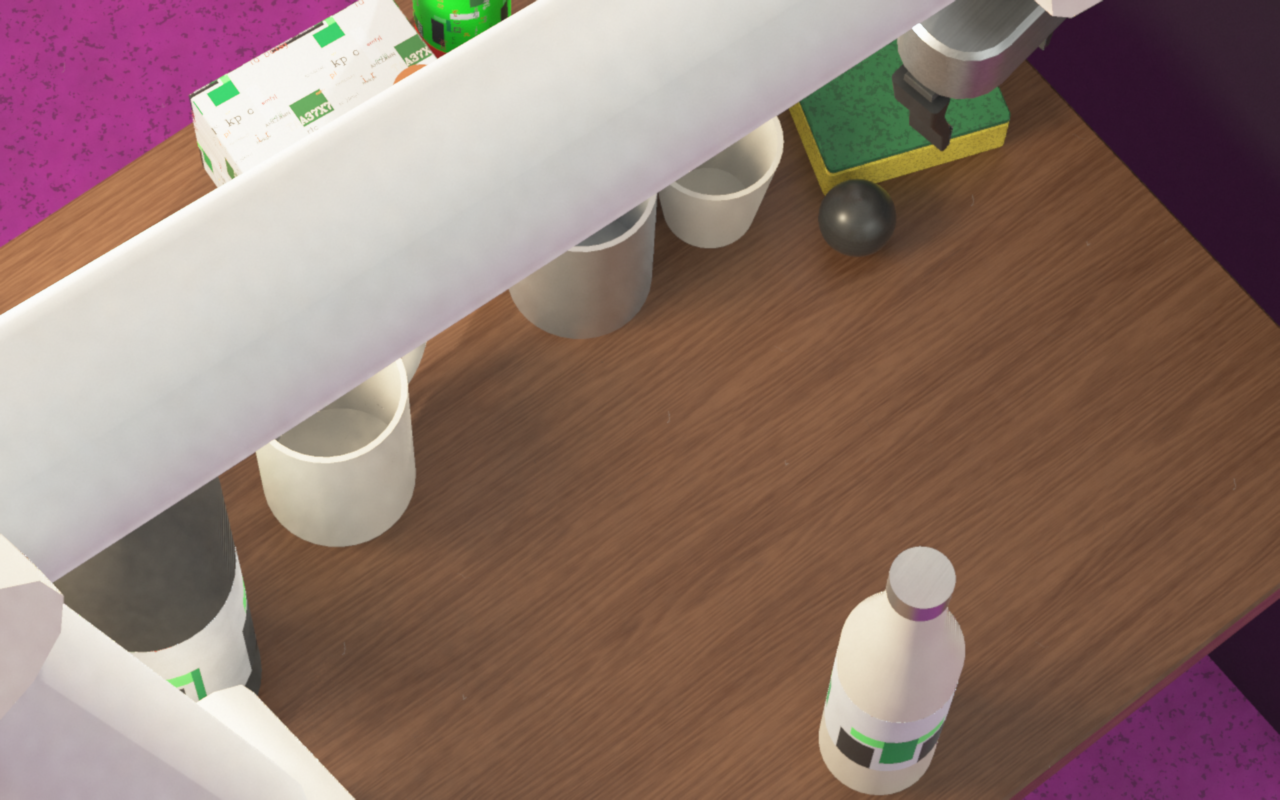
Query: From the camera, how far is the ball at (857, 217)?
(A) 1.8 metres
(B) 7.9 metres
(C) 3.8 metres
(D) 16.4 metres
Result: A
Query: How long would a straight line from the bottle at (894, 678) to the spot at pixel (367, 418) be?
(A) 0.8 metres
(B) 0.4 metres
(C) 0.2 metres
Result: B
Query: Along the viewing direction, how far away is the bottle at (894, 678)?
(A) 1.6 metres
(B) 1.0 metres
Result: A
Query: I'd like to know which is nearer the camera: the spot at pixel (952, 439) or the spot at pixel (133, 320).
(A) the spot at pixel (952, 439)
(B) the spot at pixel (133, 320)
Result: B
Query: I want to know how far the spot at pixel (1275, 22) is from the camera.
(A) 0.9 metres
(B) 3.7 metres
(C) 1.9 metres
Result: C
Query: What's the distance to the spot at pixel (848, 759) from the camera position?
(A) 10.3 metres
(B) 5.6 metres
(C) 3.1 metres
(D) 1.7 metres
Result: D
